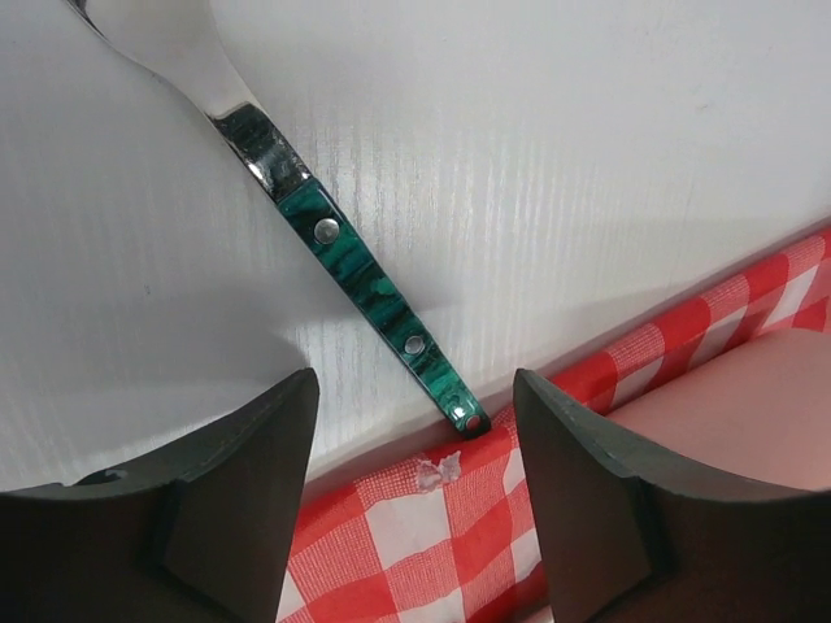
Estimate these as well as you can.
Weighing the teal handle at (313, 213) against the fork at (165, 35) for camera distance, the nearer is the fork.
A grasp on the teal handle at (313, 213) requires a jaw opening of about 0.01 m.
